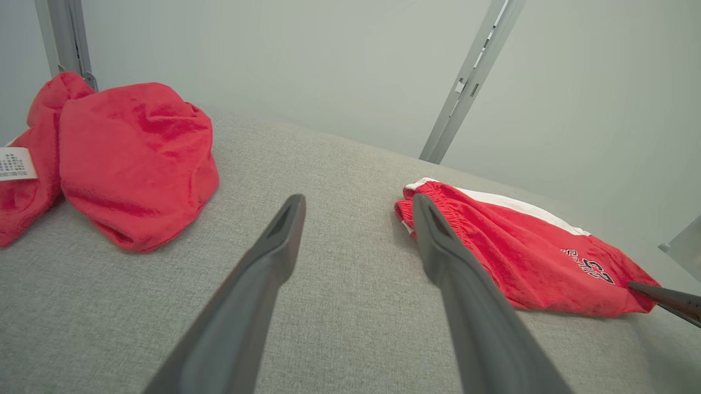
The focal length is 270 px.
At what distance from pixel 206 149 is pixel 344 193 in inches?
6.21

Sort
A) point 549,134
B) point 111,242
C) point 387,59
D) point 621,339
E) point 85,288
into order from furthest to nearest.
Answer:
point 549,134 → point 387,59 → point 621,339 → point 111,242 → point 85,288

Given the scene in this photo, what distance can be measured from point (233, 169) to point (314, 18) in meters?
0.52

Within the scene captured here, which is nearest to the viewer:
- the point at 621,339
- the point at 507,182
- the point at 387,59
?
the point at 621,339

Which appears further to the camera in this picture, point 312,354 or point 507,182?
point 507,182

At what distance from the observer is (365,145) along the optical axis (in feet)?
1.61

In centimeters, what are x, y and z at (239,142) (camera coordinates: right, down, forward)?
(-15.2, -6.6, 37.0)

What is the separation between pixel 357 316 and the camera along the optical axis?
0.21 metres

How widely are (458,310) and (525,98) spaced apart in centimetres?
86.5

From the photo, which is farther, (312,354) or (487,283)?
(312,354)

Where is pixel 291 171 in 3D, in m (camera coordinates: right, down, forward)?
(-0.073, -0.023, 0.337)

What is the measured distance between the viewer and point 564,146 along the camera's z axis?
31.91 inches

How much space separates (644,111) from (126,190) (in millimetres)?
1202

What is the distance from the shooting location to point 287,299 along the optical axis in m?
0.21

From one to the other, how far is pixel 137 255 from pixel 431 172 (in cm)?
41.0

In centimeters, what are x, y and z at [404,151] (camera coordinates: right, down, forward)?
(17.1, -11.9, 83.4)

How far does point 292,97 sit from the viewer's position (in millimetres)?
748

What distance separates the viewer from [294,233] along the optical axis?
0.09 metres

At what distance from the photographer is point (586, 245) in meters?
0.36

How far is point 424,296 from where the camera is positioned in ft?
0.79

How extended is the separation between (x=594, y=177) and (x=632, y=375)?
86.4 cm

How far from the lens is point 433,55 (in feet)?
2.24
